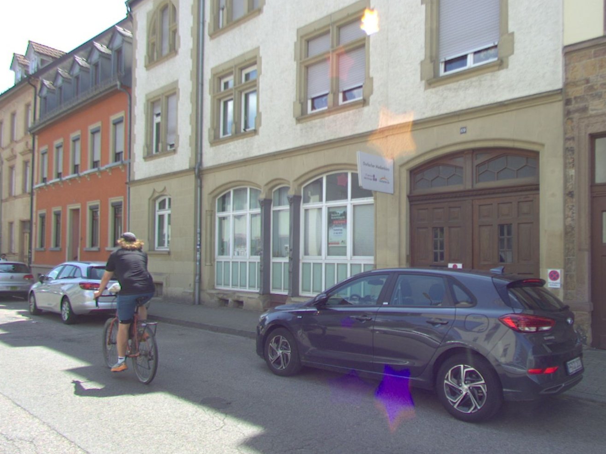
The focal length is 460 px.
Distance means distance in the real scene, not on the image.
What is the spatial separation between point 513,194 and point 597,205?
4.51 feet

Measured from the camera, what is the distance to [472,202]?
8576 mm

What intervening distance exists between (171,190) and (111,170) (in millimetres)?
5248

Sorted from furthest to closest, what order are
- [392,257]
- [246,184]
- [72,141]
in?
[72,141] > [246,184] > [392,257]

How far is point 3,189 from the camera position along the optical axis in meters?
30.8

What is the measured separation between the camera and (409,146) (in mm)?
9325

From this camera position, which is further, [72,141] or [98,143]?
[72,141]

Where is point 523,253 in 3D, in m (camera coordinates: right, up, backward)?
(3.91, -0.45, -7.87)

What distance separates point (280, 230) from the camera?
13.0 meters

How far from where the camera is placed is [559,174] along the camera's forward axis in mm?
7260

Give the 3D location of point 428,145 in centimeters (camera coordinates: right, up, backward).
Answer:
(250, 158, -905)

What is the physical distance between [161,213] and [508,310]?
1440cm

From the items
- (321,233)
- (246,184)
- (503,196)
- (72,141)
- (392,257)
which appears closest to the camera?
(503,196)

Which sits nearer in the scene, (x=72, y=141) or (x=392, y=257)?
(x=392, y=257)

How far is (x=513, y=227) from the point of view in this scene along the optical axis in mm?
8040

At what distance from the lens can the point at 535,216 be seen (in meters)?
7.74

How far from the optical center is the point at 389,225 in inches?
379

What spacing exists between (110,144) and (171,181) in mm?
5769

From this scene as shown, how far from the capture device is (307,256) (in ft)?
39.1

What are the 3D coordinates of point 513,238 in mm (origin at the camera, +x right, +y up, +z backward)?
(3793, -194, -8029)

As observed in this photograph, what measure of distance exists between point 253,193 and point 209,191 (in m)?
1.49

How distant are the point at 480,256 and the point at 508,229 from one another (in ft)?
2.30

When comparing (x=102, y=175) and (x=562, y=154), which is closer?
(x=562, y=154)
